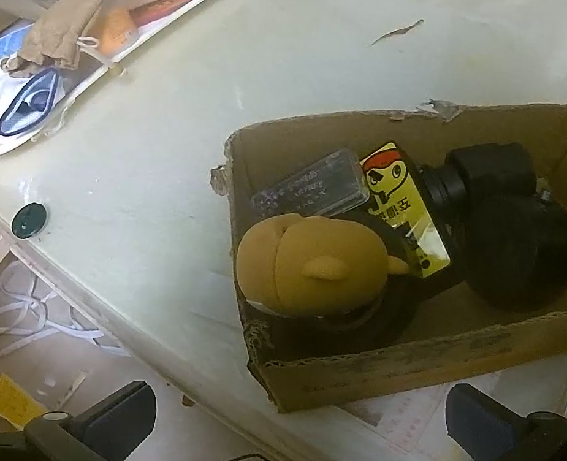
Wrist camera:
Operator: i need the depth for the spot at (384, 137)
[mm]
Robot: Around 251 mm.
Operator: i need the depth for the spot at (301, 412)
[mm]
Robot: Around 226 mm.
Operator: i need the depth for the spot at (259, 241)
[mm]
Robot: Around 171 mm.
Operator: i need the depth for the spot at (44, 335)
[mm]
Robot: Around 724 mm.
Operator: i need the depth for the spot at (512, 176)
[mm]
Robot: Around 240 mm.
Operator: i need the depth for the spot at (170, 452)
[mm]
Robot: Around 676 mm.
